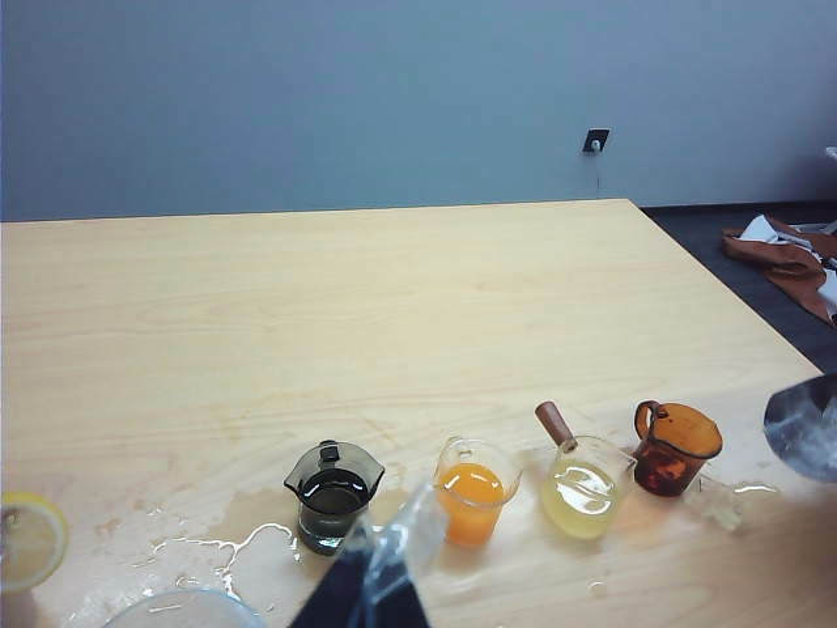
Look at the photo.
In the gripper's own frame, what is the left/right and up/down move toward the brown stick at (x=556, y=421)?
right by 11.3 centimeters; down by 24.2 centimeters
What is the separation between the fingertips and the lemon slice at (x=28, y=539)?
approximately 30.5 centimeters
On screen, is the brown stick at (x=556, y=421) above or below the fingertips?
above
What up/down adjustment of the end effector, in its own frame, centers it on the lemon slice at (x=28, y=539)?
down by 17.4 centimeters
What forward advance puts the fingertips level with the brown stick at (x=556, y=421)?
approximately 33.1 centimeters
